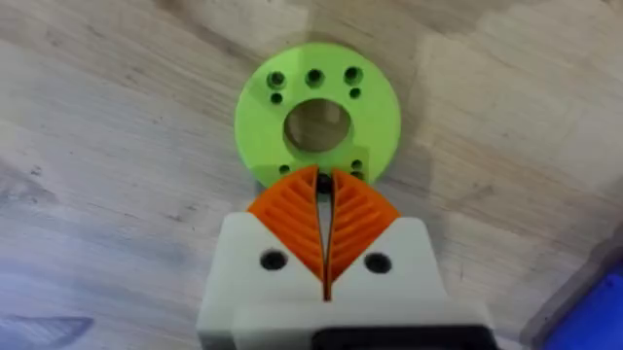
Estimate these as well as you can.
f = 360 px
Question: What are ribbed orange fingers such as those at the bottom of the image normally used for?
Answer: Gripping and holding objects

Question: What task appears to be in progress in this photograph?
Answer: A gripper appears to be positioned to grasp or release a lime-green ring-shaped part with holes in it.

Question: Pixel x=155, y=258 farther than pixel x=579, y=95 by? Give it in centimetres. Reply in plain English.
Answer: Around 3.5 centimetres, I think.

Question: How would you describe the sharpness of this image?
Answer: The image is somewhat soft and blurry, with limited fine detail.

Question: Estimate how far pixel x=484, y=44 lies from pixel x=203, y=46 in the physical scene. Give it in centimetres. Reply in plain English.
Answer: Around 15.2 centimetres, point to point.

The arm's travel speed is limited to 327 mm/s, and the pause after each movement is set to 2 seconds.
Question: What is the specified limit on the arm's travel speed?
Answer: The arm's travel speed is limited to 327 mm/s.

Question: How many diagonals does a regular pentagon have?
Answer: A regular pentagon has five diagonals.

